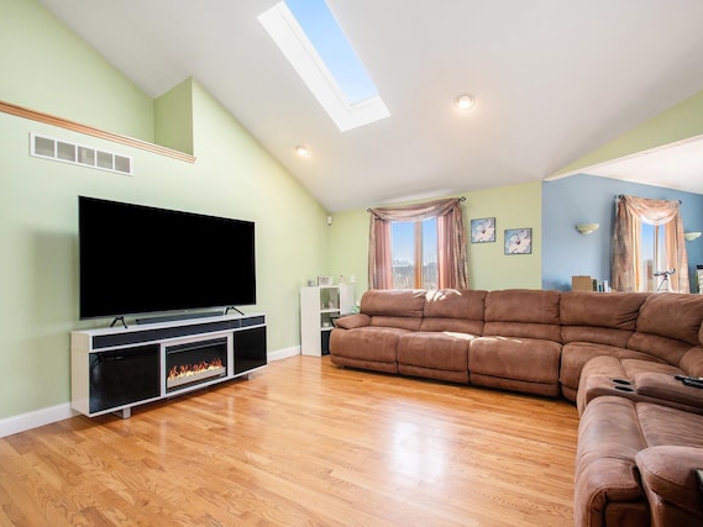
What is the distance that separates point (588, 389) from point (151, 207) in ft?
12.1

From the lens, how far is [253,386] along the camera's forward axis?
140 inches

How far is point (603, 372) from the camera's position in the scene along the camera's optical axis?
229cm

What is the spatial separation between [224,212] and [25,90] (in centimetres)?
195

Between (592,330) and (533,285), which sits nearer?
(592,330)

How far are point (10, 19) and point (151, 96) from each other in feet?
4.16

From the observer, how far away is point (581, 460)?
4.42ft

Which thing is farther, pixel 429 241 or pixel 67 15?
pixel 429 241

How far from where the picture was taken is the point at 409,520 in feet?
5.00

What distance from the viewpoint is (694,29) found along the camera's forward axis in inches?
89.6

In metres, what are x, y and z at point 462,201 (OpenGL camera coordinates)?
(1.55, 0.86, -4.61)

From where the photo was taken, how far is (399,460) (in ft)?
6.62

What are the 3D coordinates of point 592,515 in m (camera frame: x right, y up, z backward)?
(0.78, -0.82, -1.06)

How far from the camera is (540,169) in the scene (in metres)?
3.87

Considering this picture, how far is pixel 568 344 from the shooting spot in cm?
310

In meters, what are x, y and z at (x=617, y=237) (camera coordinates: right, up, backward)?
(4.00, 0.39, -4.92)

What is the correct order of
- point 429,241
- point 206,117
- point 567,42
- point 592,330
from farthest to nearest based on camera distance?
point 429,241, point 206,117, point 592,330, point 567,42

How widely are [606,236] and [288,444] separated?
5290 millimetres

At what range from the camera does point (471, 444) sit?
2182 millimetres

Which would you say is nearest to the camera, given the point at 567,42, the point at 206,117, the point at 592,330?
the point at 567,42

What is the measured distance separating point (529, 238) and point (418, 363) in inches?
82.9

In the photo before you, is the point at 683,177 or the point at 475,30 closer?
the point at 475,30

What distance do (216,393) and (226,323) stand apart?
0.68 metres
